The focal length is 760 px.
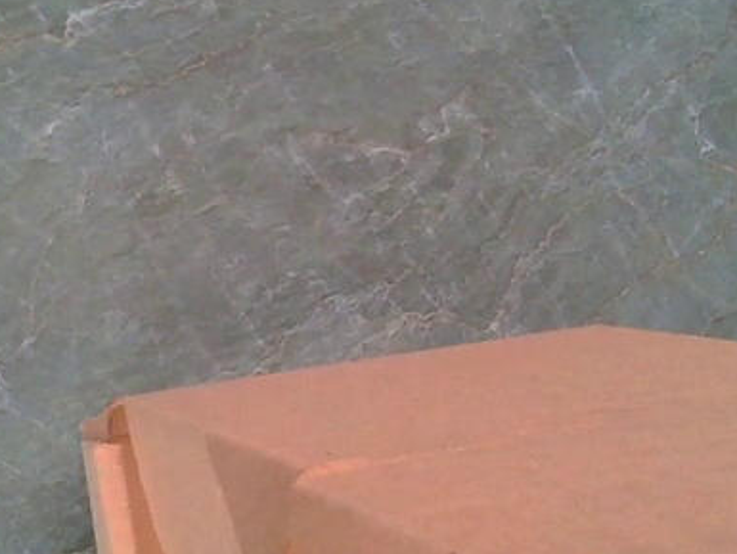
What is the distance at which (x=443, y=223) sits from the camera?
0.285m

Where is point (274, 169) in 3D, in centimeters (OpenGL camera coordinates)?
(-3.3, 3.7, -26.7)

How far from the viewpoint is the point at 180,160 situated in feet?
0.835

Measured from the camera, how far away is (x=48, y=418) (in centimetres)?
21.1

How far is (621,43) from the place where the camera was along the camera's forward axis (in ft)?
1.154

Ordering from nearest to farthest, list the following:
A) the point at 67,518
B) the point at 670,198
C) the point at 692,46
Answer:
the point at 67,518 < the point at 670,198 < the point at 692,46

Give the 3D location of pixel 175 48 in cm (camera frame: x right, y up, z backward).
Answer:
(-6.9, 8.0, -26.8)

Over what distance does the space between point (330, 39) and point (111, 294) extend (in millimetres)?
132

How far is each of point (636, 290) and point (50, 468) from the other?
8.93 inches

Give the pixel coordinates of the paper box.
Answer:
(603, 459)

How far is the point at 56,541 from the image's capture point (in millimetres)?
200

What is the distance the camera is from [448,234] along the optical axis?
285 mm

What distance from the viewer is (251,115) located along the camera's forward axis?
27.0 cm

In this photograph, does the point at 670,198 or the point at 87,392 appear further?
the point at 670,198

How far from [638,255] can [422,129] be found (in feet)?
0.332

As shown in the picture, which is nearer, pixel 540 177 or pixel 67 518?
pixel 67 518

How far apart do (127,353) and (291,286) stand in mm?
60

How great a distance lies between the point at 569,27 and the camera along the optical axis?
34.3cm
